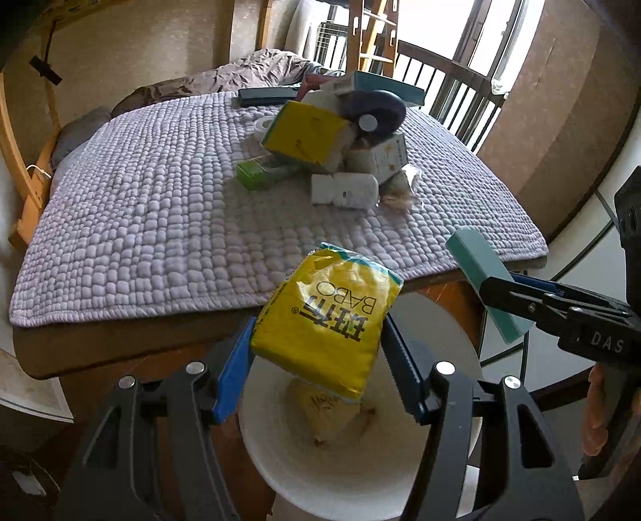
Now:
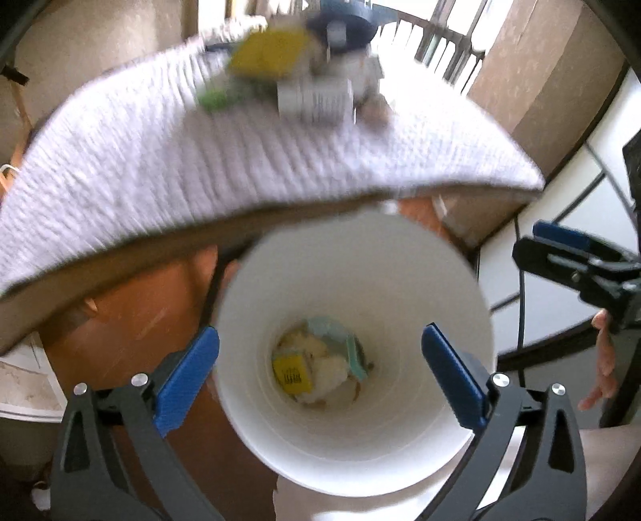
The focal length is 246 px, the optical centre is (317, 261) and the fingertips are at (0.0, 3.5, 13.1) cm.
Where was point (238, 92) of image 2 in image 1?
[274, 169]
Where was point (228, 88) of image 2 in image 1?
[265, 161]
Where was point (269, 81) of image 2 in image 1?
[303, 164]
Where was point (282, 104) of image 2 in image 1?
[315, 195]
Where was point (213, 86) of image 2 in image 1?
[250, 154]
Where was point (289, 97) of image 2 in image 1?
[322, 188]
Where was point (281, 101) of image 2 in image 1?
[315, 191]
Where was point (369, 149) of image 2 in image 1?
[385, 244]
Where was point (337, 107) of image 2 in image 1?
[363, 200]
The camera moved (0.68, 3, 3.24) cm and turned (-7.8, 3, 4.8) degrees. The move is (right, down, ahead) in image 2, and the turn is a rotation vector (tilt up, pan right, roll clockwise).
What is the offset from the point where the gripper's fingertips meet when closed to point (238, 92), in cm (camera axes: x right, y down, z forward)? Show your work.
Match in image 1: (274, 169)
Lens distortion: too large to triangulate
Depth ≈ 15.5 cm
Right of the camera ≈ -6.2 cm
Down from the camera ≈ -13.4 cm
Offset = (right, down, depth) - fingertips = (-6.2, -13.4, 15.5) - (0.0, 3.5, 13.1) = (-6.2, -16.9, 2.4) cm
Between the fingers? no
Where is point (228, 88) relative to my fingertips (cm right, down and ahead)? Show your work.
Match in image 1: (265, 161)
Lens distortion: too large to triangulate
Depth ≈ 14.6 cm
Right of the camera ≈ -6.8 cm
Down from the camera ≈ -13.3 cm
Offset = (right, down, depth) - fingertips = (-6.8, -13.3, 14.6) - (0.0, 3.5, 13.1) = (-6.8, -16.8, 1.5) cm
Between the fingers? no
